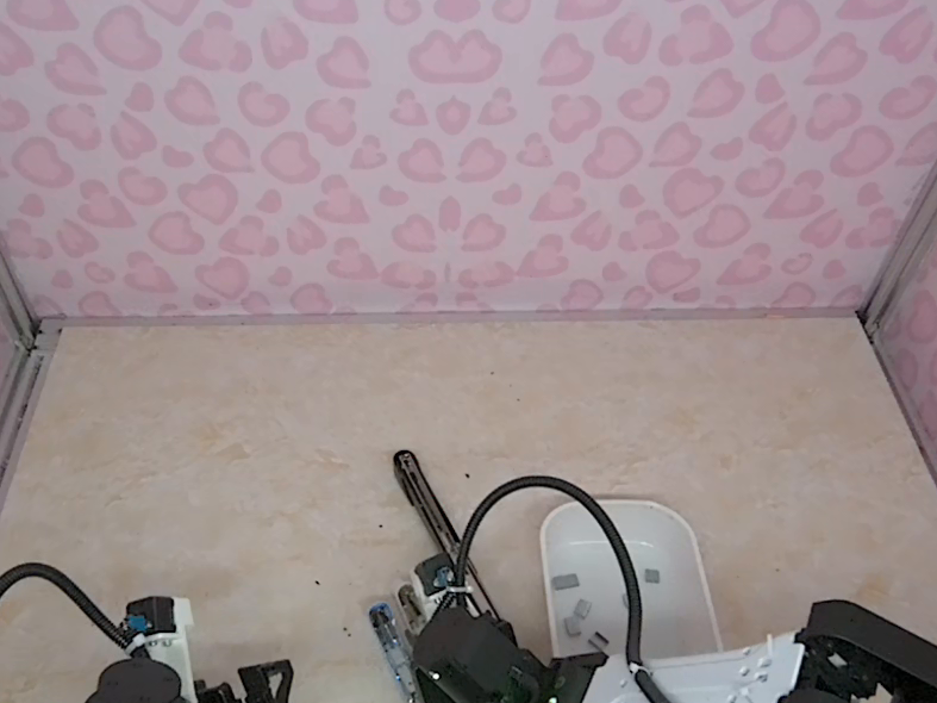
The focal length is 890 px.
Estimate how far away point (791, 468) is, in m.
1.077
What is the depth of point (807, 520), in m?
1.033
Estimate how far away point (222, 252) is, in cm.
118.3
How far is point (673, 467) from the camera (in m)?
1.078
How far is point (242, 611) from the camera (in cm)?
96.3
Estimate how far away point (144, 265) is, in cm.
119.8
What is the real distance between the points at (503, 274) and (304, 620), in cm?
54.1
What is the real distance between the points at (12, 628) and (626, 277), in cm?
87.7
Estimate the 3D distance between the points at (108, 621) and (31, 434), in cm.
51.0
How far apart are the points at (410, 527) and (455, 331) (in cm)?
31.8
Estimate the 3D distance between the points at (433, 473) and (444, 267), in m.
0.304
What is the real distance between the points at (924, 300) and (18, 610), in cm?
117.4
